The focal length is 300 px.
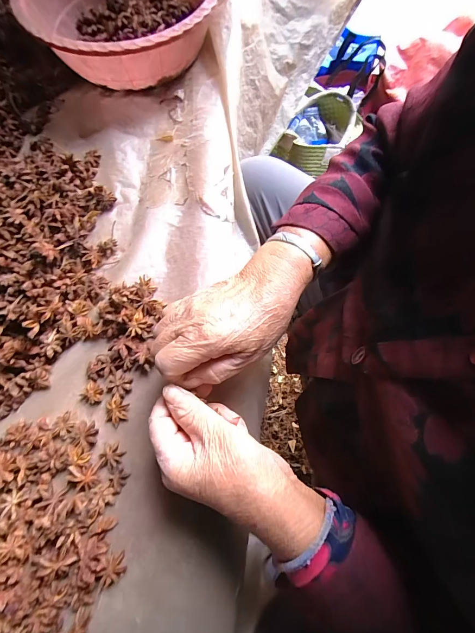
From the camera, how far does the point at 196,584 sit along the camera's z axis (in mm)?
277

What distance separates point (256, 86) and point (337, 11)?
252mm

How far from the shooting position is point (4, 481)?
29.8cm

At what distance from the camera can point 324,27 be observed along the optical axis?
1.812ft

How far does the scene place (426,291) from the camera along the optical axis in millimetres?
216

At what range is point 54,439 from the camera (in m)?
0.313

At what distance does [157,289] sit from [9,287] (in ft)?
0.519

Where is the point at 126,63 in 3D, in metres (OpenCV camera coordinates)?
(-0.144, -0.328, 0.364)

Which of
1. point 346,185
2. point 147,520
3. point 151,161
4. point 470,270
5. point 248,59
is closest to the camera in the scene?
point 470,270

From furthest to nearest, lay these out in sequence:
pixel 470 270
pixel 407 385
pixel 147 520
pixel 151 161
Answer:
1. pixel 151 161
2. pixel 147 520
3. pixel 407 385
4. pixel 470 270

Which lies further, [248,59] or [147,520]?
[248,59]

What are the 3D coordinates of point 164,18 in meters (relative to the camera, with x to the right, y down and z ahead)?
(-0.111, -0.452, 0.422)

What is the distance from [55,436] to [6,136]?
0.425 m

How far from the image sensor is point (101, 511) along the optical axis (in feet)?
0.960

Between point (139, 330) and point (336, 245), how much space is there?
21.9 centimetres

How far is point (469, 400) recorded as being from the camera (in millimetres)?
178

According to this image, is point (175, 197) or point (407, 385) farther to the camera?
point (175, 197)

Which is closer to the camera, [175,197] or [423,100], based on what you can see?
[423,100]

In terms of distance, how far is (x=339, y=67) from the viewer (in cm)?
78.7

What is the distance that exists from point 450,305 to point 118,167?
0.415 metres

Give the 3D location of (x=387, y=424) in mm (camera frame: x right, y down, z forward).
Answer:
(109, 78, 229)

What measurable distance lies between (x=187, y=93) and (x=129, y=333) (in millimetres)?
368

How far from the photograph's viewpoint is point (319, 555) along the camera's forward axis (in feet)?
0.667
